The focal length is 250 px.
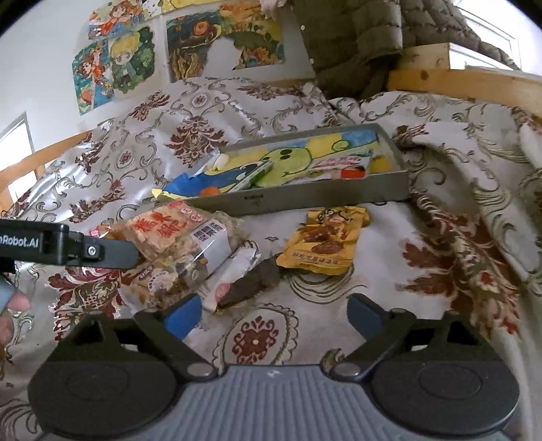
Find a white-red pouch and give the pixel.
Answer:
(342, 165)

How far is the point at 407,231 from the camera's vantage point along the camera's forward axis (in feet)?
0.718

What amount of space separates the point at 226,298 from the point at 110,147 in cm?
65.3

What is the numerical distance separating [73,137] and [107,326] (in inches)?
42.17

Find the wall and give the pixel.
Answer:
(50, 73)

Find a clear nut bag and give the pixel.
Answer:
(190, 268)

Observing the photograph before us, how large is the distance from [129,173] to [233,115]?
0.305 metres

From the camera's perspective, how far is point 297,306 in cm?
18.3

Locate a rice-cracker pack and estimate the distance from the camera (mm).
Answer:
[159, 231], 252 mm

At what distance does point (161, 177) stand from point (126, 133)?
25.5 cm

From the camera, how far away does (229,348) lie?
6.44 inches

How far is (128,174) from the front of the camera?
52.5 centimetres

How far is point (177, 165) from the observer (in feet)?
1.765

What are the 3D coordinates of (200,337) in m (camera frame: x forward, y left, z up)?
(0.177, 0.057, -0.078)

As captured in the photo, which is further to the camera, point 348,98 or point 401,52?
point 348,98

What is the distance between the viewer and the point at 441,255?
182mm

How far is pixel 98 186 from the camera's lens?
1.711ft

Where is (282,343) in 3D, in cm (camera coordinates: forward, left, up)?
(15.7, -0.5, -7.1)

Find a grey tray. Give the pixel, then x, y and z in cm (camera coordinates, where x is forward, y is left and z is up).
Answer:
[305,200], at (28.8, -3.6, 4.1)

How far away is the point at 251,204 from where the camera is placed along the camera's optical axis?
0.306 meters

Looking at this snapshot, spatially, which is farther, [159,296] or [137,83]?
[137,83]

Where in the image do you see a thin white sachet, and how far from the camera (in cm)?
(234, 275), 22.2 cm

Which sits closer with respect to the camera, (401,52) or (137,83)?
(401,52)
